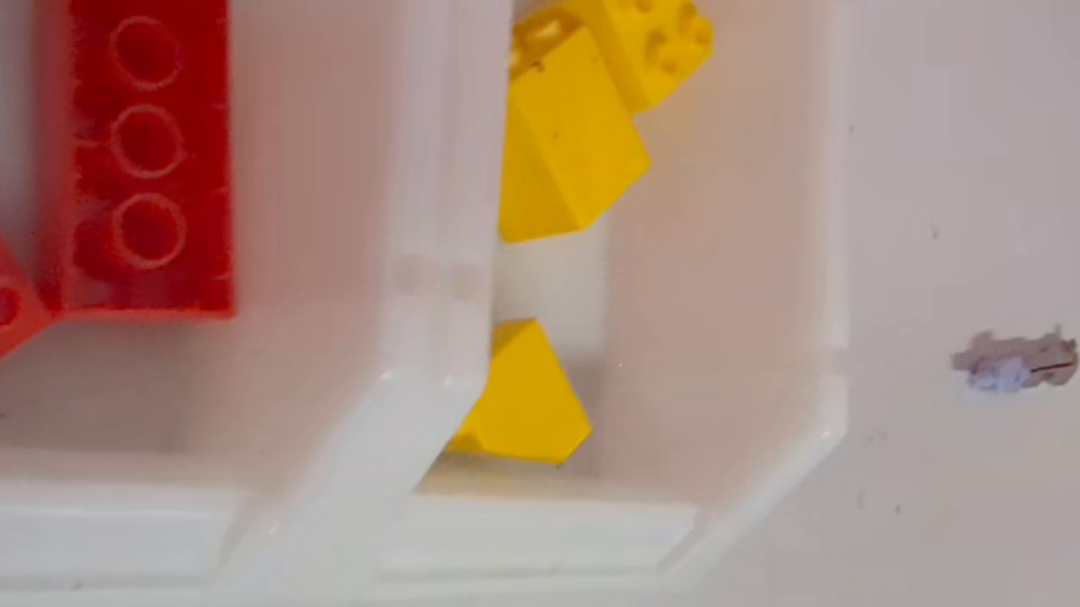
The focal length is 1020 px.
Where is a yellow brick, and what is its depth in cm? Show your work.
Location: (569, 133)
Edges: (569, 231), (585, 34)
Span in pixels = sqrt((585 - 569)^2 + (231 - 34)^2) = 198 px
Real span ≈ 4.7 cm
Distance from the camera = focal length * real span / span in pixels = 1020 * 4.7 / 198 = 24.2 cm
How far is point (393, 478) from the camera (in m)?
0.18
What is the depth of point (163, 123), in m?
0.20
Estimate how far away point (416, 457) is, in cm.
18.1
